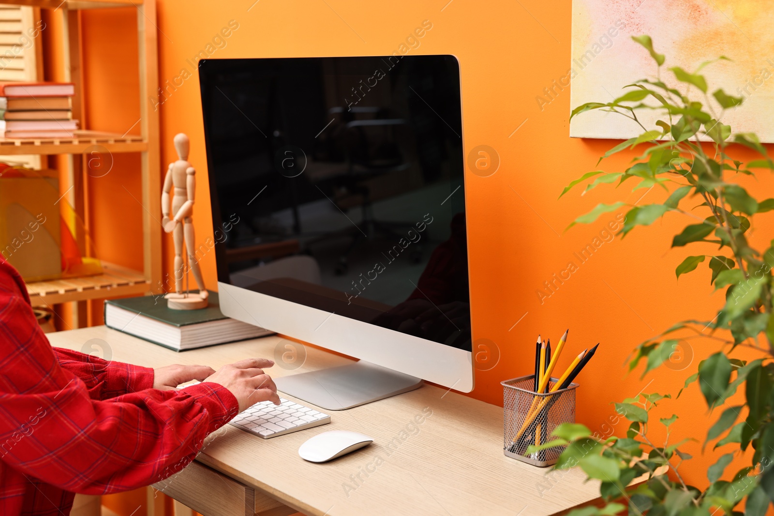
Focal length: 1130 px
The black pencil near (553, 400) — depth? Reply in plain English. About 4.7 feet.
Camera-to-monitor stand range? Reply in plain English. 5.6 feet or so.
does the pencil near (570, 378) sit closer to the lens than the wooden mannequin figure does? Yep.
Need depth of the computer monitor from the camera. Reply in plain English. Close to 5.4 feet.
